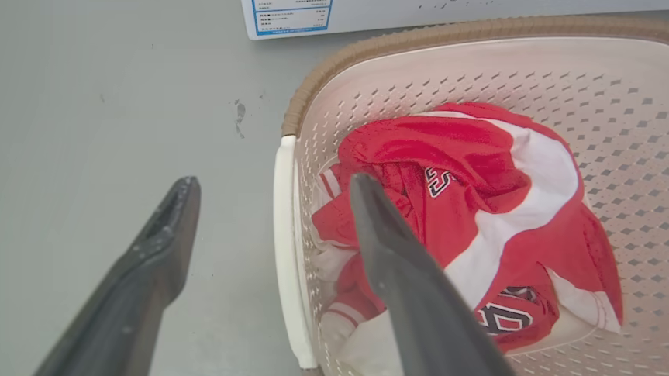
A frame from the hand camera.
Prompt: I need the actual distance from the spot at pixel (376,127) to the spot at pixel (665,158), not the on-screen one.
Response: 8.4in

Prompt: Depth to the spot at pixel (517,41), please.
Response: 9.8in

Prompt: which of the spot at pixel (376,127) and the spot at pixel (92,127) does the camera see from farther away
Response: the spot at pixel (92,127)

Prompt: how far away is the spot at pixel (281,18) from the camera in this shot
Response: 13.7in

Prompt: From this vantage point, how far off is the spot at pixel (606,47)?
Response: 10.2in

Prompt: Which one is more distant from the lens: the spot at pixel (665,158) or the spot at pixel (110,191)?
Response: the spot at pixel (110,191)

